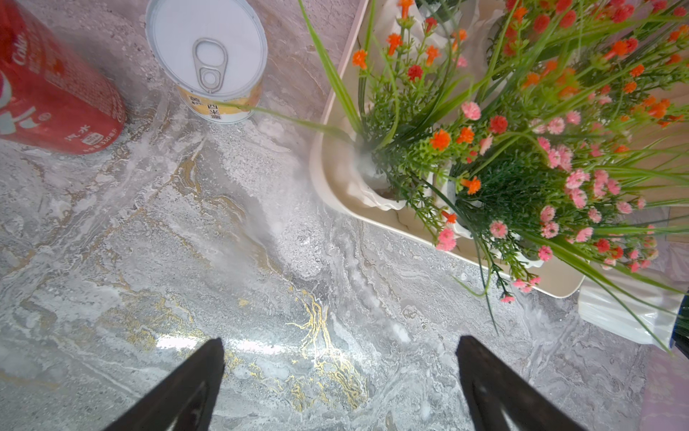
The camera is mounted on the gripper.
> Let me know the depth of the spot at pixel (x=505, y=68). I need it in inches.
6.2 inches
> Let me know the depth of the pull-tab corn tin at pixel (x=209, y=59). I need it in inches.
6.6 inches
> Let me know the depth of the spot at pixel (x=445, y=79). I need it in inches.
5.3 inches
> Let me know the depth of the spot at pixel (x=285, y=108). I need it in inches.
9.6 inches
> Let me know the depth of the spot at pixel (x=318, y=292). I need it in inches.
10.3 inches
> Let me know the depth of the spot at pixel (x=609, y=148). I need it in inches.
6.4 inches
